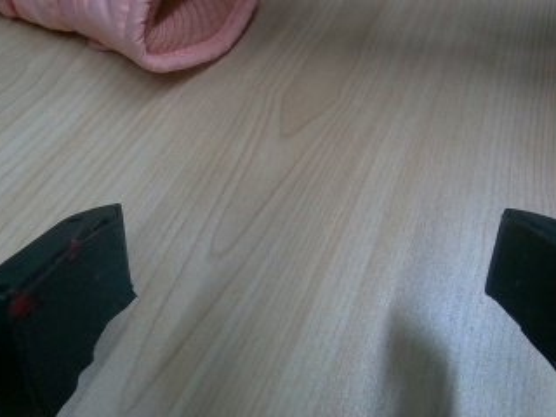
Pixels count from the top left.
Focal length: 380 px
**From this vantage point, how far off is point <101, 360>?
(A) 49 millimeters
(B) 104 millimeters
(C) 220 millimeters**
B

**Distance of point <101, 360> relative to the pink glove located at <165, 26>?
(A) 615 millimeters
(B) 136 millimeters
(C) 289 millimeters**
B

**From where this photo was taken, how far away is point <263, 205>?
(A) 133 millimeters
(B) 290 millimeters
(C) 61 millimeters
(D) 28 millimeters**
A

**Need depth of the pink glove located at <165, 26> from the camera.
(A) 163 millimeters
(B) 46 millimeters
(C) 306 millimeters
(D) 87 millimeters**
A

